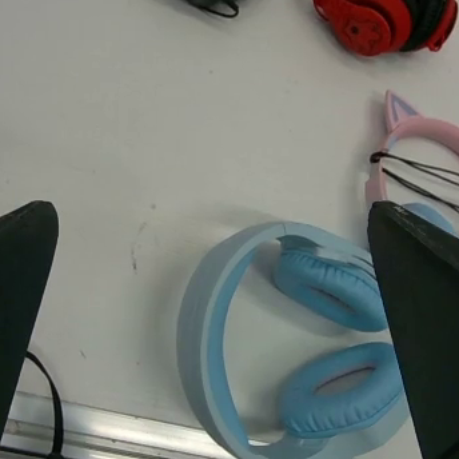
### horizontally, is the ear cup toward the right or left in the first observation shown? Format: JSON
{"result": "right"}

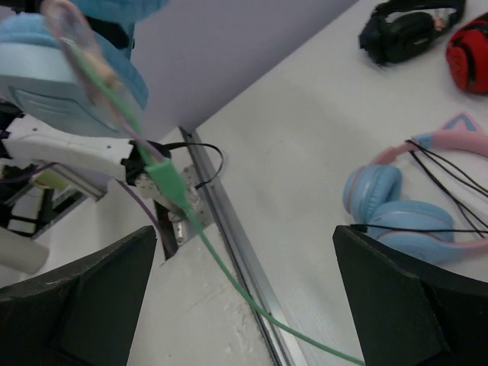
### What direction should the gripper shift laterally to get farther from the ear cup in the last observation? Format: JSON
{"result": "left"}

